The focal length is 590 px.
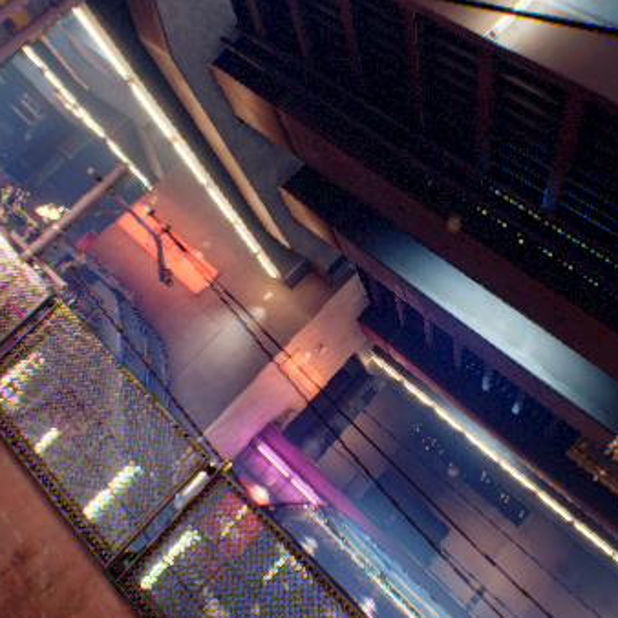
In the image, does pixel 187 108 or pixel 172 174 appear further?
pixel 172 174

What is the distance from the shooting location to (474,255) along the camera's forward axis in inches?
486

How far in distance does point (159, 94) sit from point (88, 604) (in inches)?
583

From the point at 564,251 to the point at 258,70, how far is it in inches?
355

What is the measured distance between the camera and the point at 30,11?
42.3 ft

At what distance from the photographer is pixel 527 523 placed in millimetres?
42695

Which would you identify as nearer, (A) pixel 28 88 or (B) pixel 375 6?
(B) pixel 375 6

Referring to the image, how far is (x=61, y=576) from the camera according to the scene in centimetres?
514

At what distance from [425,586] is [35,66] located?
4547cm

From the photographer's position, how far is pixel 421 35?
35.7 feet

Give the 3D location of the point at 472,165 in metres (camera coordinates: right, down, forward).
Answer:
(3.61, -3.13, 12.41)

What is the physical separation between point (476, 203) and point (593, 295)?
296 centimetres

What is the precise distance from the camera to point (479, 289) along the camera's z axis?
1695 cm

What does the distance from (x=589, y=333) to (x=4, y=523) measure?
9.95m

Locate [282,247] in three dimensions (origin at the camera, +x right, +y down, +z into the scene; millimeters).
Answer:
(-958, -2576, 25224)

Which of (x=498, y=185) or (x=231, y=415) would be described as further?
(x=231, y=415)

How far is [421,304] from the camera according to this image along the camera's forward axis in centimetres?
1858

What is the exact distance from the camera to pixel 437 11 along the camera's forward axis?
9.78 m

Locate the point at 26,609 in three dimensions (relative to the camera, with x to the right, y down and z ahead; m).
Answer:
(-2.25, 2.46, 5.11)

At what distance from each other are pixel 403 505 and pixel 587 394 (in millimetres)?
35942

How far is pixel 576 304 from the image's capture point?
1053 cm

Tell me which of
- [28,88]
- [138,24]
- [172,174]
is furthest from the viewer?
[28,88]

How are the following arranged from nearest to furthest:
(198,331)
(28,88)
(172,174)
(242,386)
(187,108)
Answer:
(187,108)
(242,386)
(198,331)
(172,174)
(28,88)
